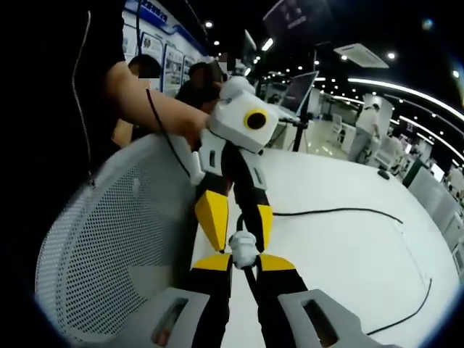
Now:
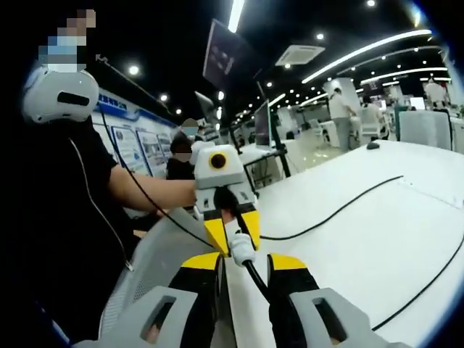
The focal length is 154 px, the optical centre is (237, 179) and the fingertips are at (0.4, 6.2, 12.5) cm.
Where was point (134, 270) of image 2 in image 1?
[97, 185]
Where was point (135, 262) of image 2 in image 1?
[102, 176]
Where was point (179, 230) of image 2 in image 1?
[170, 153]
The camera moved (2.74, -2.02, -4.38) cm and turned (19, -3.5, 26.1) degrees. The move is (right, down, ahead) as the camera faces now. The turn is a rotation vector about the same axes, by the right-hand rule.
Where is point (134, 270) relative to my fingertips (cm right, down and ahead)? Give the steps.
Match in image 1: (97, 185)
Lens distortion: too large to triangulate
Estimated depth ≈ 17.0 cm
Right of the camera ≈ -16.2 cm
Down from the camera ≈ 14.3 cm
From the fingertips = (right, down, depth) − fingertips = (-16.2, 14.3, 17.0) − (0.4, 6.2, 12.5) = (-16.6, 8.1, 4.5) cm
Would closing now pinch that exact spot? no
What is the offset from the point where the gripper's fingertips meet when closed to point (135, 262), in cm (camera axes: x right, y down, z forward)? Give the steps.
Match in image 1: (102, 176)
Lens distortion: too large to triangulate
Estimated depth ≈ 18.5 cm
Right of the camera ≈ -16.7 cm
Down from the camera ≈ 13.6 cm
From the fingertips = (right, down, depth) − fingertips = (-16.7, 13.6, 18.5) − (0.4, 6.2, 12.5) = (-17.1, 7.4, 6.0) cm
Would closing now pinch that exact spot? no
